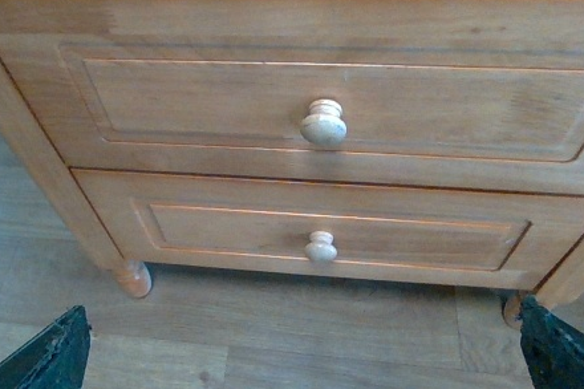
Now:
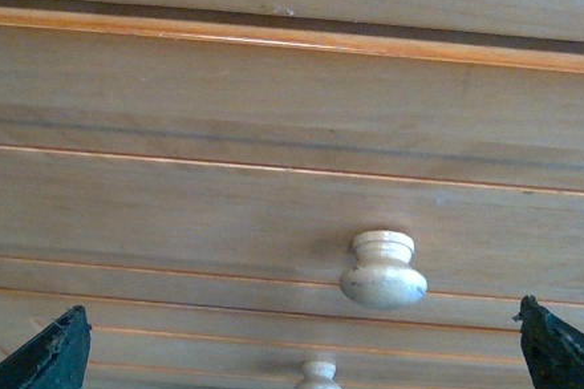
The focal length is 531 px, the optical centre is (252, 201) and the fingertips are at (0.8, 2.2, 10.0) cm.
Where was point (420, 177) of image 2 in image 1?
[331, 62]
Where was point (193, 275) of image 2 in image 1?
[226, 147]
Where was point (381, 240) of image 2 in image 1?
[321, 104]
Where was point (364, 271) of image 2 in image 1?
[309, 117]
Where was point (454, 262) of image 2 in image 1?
[372, 123]
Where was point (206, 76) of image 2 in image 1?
[217, 12]
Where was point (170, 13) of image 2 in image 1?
out of view
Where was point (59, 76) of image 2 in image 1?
[154, 18]
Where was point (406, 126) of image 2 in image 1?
[313, 31]
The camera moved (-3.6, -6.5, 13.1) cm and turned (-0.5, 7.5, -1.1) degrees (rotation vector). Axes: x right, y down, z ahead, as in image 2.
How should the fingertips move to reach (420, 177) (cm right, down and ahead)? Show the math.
Same point in image 1: (331, 62)
Lens distortion: small
Corrected for the turn = (331, 62) rotated by (0.5, -7.5, 1.1) degrees = (264, 59)
Parallax in x = 264 - 420 = -156 px
Pixels from centre = 264 - 252 = 12 px
Depth = (focal length · move right - pixels from centre · move ahead) / parallax = (531 · (-3.6) - 12 · 13.1) / (-156) = (-1911.6 - 157.2) / (-156) = -2068.8 / (-156) = 13.3 cm
Right of the camera = (x - centre x) · depth / focal length = (420 - 252) · 13.3 / 531 = 4.2 cm
Down from the camera = (y - centre y) · depth / focal length = (177 - 201) · 13.3 / 531 = -0.6 cm
Offset = (right, down, depth) - fingertips = (4.2, -0.6, 13.3) - (0.8, 2.2, 10.0) = (3.4, -2.8, 3.3) cm
Between the fingers? no
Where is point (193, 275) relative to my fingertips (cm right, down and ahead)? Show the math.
Same point in image 1: (226, 147)
Lens distortion: small
Corrected for the turn = (226, 147) rotated by (0.5, -7.5, 1.1) degrees = (157, 140)
Parallax in y = 140 - 275 = -135 px
Pixels from centre = 140 - 201 = -61 px
Depth = (focal length · move down - pixels from centre · move ahead) / parallax = (531 · (-6.5) - (-61) · 13.1) / (-135) = (-3451.5 - (-799.1)) / (-135) = -2652.4 / (-135) = 19.6 cm
Right of the camera = (x - centre x) · depth / focal length = (193 - 252) · 19.6 / 531 = -2.2 cm
Down from the camera = (y - centre y) · depth / focal length = (275 - 201) · 19.6 / 531 = 2.7 cm
Offset = (right, down, depth) - fingertips = (-2.2, 2.7, 19.6) - (0.8, 2.2, 10.0) = (-3.0, 0.5, 9.6) cm
Between the fingers? no
